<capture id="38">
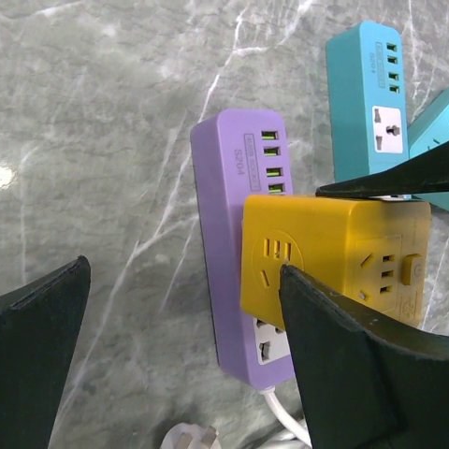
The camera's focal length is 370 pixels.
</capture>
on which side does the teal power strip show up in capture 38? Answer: right
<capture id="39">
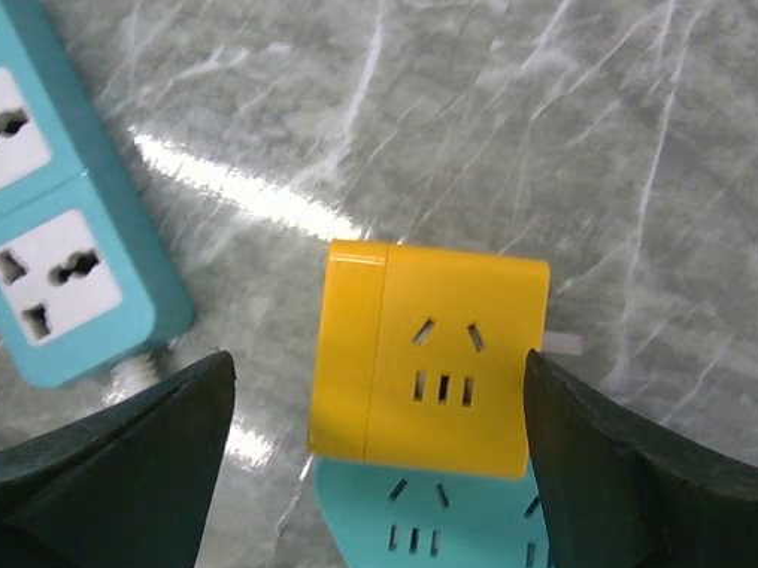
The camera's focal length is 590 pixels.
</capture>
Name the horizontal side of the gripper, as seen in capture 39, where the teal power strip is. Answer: left
